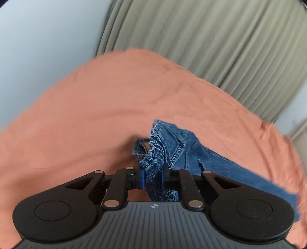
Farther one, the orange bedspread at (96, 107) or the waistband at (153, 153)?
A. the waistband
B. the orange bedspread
B
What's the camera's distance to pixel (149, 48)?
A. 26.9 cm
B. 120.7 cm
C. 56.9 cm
B
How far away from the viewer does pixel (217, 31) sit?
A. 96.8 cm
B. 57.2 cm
A
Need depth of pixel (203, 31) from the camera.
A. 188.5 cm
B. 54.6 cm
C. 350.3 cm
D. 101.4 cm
D
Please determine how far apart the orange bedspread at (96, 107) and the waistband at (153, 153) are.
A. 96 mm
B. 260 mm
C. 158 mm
B
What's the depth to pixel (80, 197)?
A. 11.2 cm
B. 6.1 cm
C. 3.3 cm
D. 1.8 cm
B
